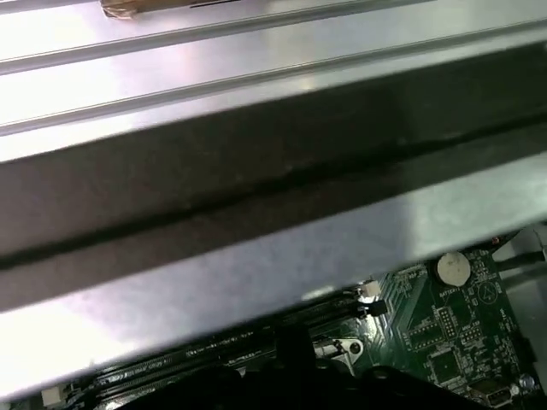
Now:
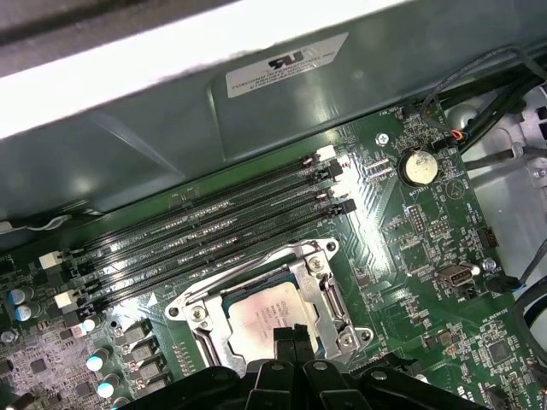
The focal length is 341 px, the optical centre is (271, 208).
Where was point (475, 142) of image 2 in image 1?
[505, 242]
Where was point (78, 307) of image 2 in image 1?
[66, 405]
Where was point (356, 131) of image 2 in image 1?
hidden
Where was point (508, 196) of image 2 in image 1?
[541, 301]
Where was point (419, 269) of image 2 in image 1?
[450, 381]
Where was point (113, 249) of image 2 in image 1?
hidden
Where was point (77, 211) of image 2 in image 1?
hidden
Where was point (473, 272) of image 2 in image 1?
[512, 392]
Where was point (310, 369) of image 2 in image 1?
on the gripper
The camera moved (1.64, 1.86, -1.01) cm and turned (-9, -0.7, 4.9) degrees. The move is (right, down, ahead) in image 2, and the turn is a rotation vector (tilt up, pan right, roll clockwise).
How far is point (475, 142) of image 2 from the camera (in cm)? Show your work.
In image 1: (505, 242)
Lens distortion: small
With the camera's turn undone = (505, 242) rotated by (9, 0.7, -4.9) degrees = (511, 168)
Shift in x = 511 − 475 = 36 px
Pixels from centre = 511 − 271 = 240 px
Depth = (focal length × move right − pixels from centre × move ahead) ÷ shift = (341 × 1.64 − 240 × (-1.01)) ÷ 36 = (559.24 − (-242.4)) ÷ 36 = 801.64 ÷ 36 = 22.3 cm
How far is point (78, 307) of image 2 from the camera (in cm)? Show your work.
In image 1: (66, 405)
Lens distortion: small
With the camera's turn undone = (66, 405) rotated by (9, 0.7, -4.9) degrees = (101, 353)
Shift in y = 353 − 307 = 46 px
Pixels from centre = 353 − 208 = 145 px
Depth = (focal length × move down − pixels from centre × move ahead) ÷ shift = (341 × 1.86 − 145 × (-1.01)) ÷ 46 = (634.26 − (-146.45)) ÷ 46 = 780.71 ÷ 46 = 17.0 cm
